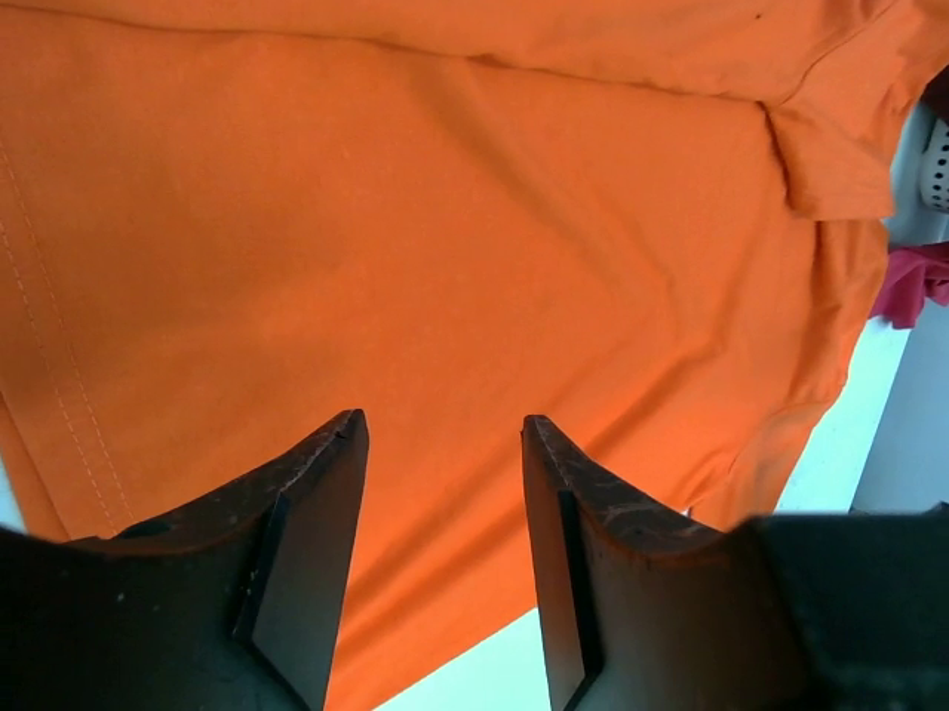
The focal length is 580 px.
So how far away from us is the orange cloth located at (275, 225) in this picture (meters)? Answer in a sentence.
The estimated depth of the orange cloth from the camera is 0.182 metres.
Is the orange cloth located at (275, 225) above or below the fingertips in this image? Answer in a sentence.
The orange cloth located at (275, 225) appears above the fingertips in the image.
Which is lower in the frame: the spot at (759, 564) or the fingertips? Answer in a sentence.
In the frame, the spot at (759, 564) appears lower than the fingertips.
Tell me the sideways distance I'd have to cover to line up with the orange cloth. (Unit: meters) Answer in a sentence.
The left/right gap between the gripper fingers and the orange cloth measures 0.054 metres to the left.
